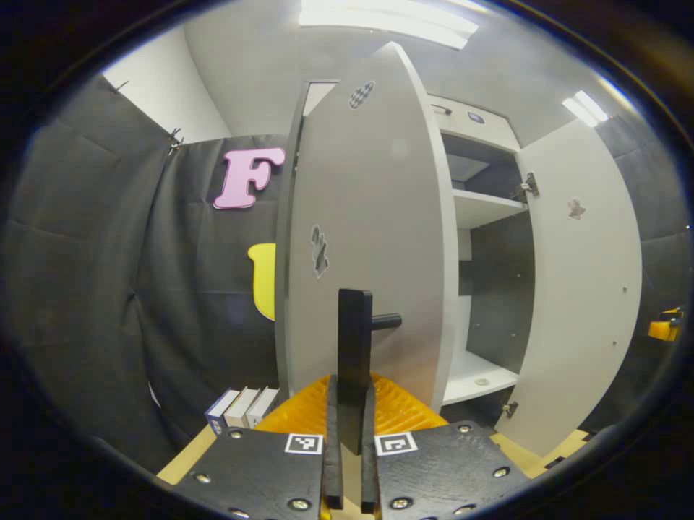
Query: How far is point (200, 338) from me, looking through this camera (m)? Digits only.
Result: 0.605
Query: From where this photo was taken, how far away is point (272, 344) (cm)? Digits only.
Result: 64.0
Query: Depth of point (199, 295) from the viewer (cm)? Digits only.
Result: 61.2
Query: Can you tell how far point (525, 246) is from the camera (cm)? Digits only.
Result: 30.2
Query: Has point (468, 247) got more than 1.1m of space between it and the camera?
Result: No
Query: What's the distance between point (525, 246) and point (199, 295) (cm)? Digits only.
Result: 83.4
